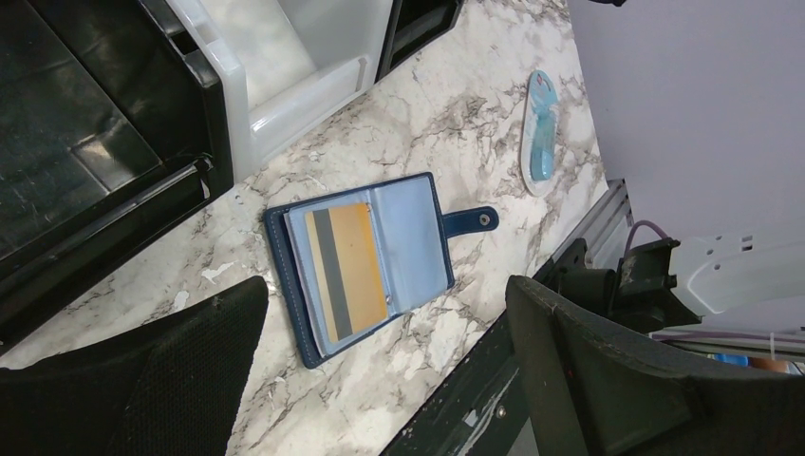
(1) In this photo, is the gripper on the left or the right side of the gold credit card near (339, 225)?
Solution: right
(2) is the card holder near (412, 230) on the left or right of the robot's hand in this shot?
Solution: right
